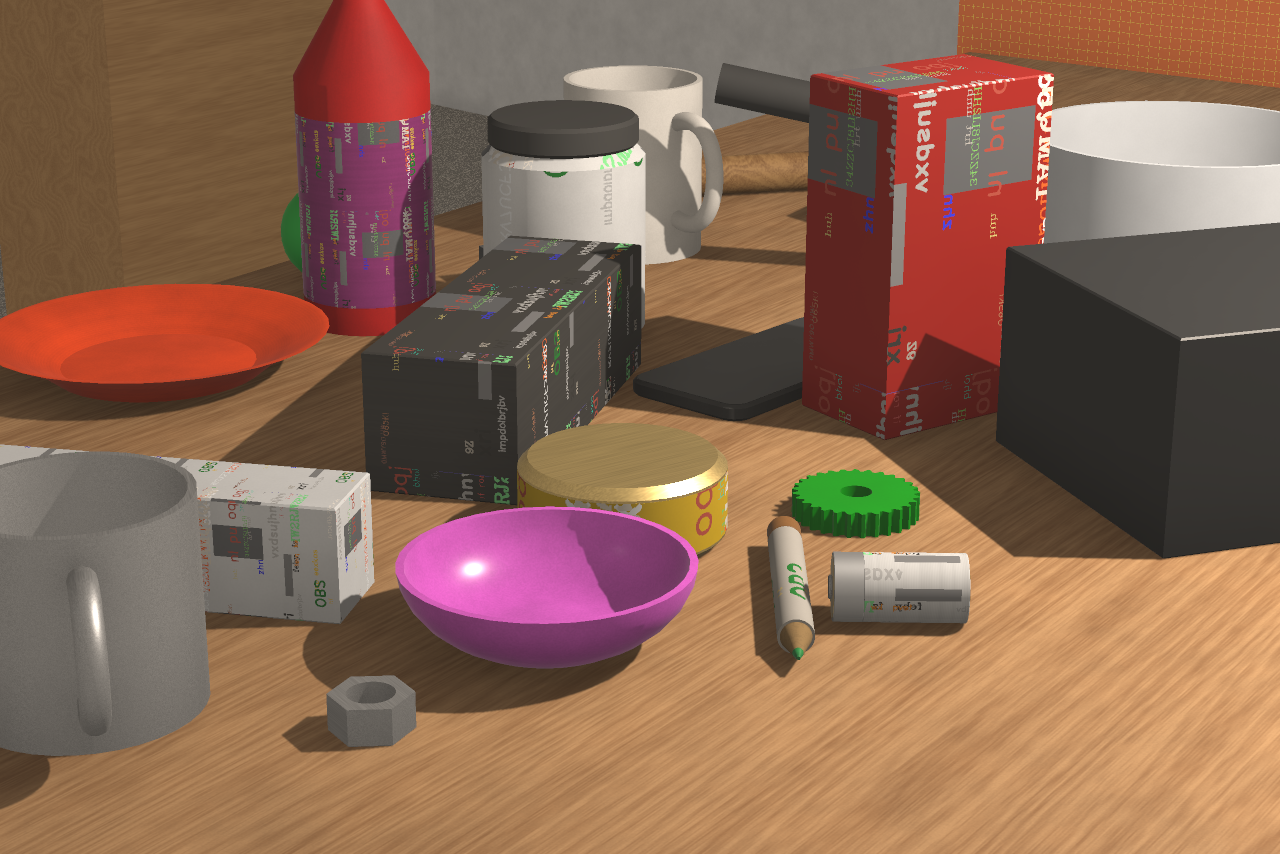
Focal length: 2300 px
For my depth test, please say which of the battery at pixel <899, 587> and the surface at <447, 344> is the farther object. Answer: The surface at <447, 344>
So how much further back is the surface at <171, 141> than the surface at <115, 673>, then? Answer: 2727 mm
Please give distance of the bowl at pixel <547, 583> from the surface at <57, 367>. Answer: 372 mm
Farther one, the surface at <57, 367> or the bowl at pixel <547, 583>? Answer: The surface at <57, 367>
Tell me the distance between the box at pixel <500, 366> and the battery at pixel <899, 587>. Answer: 205 mm
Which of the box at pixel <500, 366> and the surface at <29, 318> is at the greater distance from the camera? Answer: The surface at <29, 318>
